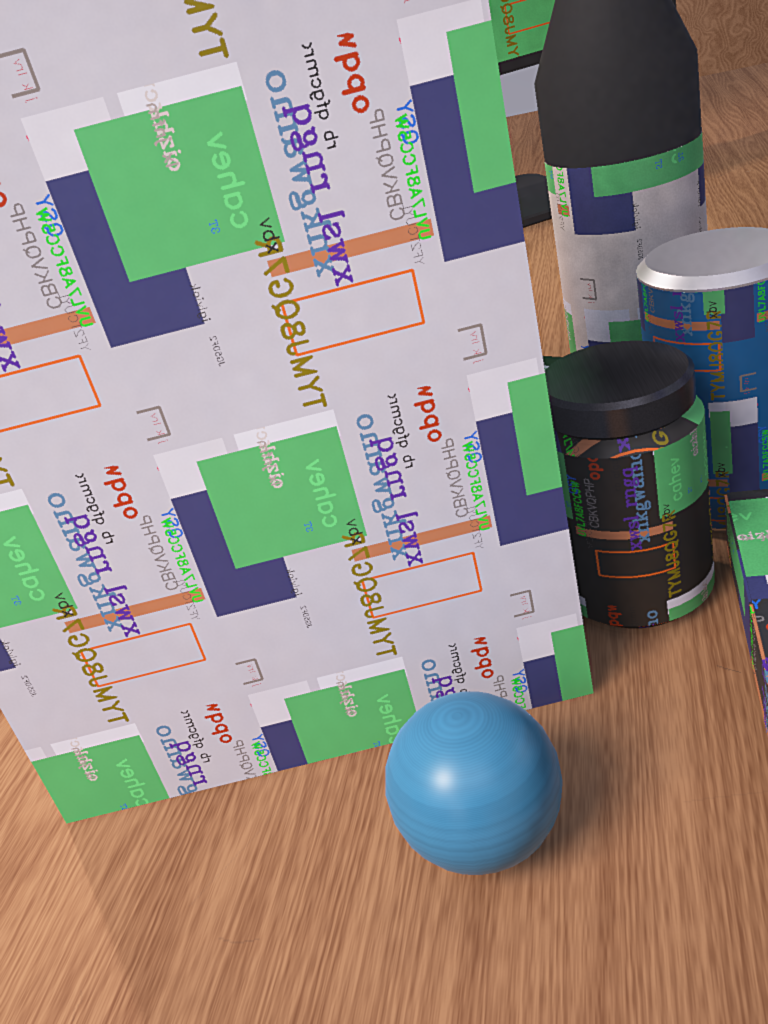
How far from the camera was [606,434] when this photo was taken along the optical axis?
1.133 ft

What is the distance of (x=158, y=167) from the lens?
0.26 m

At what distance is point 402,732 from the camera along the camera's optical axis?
302 mm

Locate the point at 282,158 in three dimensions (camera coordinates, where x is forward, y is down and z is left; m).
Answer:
(0.260, -0.096, 0.028)

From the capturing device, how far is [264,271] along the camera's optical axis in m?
0.28

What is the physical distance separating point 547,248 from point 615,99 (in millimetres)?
428

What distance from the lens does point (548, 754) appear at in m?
0.29

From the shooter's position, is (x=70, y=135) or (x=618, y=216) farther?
(x=618, y=216)

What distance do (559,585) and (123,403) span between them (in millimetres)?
161

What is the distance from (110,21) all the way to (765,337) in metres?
0.27

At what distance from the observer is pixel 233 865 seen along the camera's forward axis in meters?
0.34

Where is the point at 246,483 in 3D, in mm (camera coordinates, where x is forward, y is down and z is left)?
(307, -9, 44)

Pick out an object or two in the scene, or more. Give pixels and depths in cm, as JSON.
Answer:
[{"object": "ball", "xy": [473, 783], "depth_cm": 27.9}]

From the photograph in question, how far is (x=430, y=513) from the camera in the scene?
1.049ft

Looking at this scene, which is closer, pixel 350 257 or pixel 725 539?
pixel 350 257

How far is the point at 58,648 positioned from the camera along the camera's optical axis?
331mm

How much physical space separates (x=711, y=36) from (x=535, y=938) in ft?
10.88

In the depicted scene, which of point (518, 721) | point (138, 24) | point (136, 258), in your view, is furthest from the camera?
point (518, 721)
